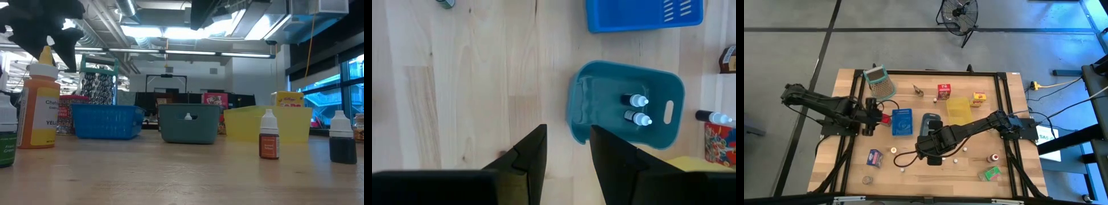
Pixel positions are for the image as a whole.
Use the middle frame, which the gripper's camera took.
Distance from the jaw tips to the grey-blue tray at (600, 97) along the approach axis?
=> 17.4 centimeters.
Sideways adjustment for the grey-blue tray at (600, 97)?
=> 6.2 centimeters to the right.
